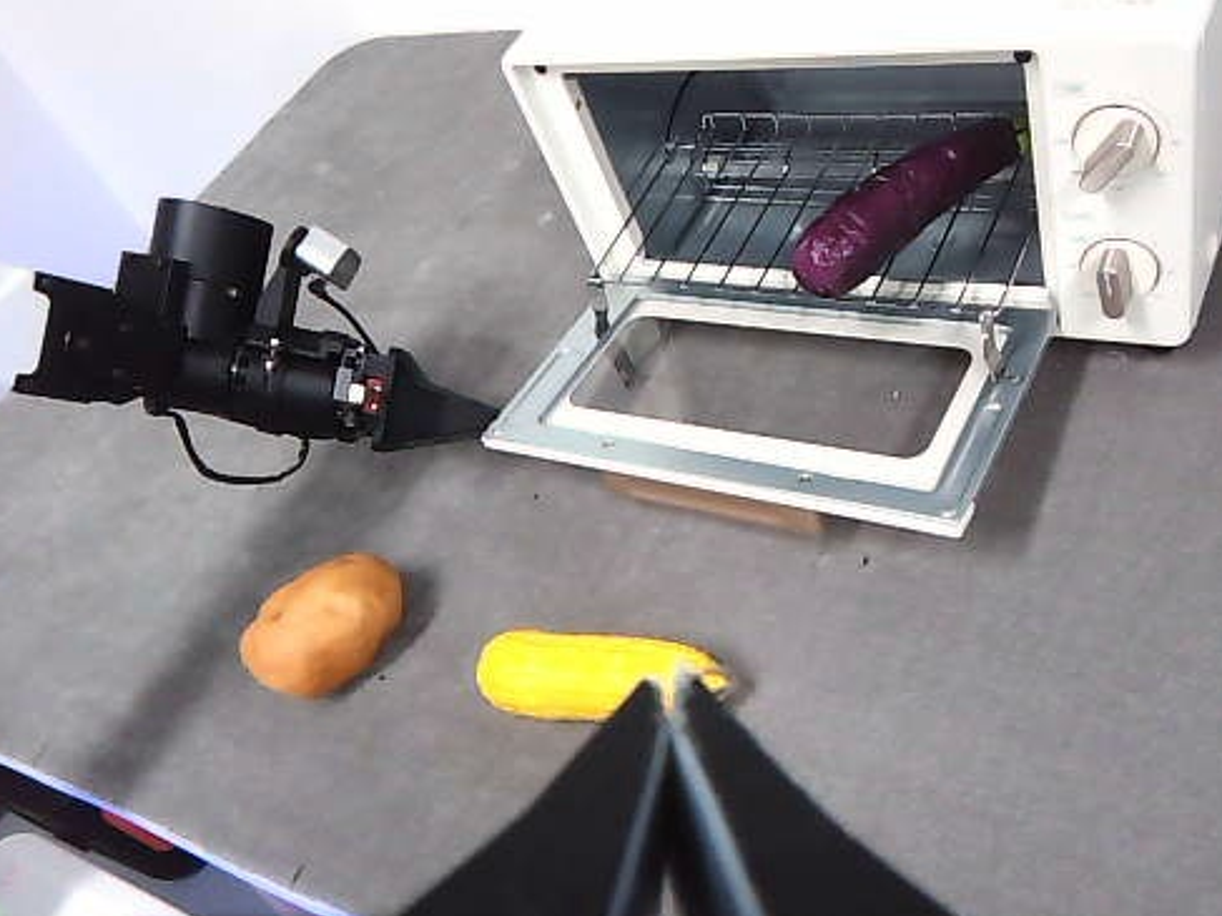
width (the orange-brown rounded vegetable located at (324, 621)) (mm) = 93
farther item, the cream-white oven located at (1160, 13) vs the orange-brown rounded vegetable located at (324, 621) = orange-brown rounded vegetable
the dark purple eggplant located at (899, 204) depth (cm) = 57.5
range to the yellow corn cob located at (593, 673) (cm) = 54.9
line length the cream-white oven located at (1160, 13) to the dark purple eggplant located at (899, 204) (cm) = 14.8
